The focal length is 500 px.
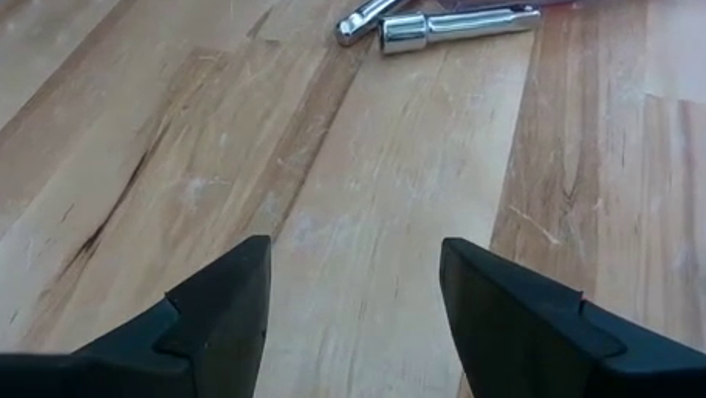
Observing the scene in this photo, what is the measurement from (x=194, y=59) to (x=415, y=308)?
158 millimetres

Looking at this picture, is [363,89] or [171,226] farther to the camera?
[363,89]

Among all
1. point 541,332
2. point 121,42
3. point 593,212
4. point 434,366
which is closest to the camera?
point 541,332

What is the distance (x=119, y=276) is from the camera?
174 millimetres

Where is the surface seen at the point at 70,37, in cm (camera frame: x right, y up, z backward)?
(-15.2, 8.6, -25.2)

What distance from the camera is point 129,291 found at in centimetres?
17.1

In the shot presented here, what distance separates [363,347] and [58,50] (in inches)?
8.67

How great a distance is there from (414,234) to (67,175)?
0.145 metres

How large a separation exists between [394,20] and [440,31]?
0.021 metres

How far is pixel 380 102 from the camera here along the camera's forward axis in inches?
8.29

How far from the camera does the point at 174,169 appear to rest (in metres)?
0.199

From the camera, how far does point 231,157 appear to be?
200 millimetres

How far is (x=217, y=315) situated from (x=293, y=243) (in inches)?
4.26

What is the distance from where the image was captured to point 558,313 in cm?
7.2

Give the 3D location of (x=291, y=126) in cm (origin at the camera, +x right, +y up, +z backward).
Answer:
(-2.6, 3.0, -20.7)

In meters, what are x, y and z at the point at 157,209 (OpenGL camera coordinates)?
(-0.076, -0.004, -0.189)

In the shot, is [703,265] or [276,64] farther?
[276,64]

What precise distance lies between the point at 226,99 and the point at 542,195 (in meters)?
0.135

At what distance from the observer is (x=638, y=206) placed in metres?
0.177

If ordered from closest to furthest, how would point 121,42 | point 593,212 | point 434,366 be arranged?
point 434,366, point 593,212, point 121,42

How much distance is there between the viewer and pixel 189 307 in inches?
2.79

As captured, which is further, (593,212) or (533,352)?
(593,212)

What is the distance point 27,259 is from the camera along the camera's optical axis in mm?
180
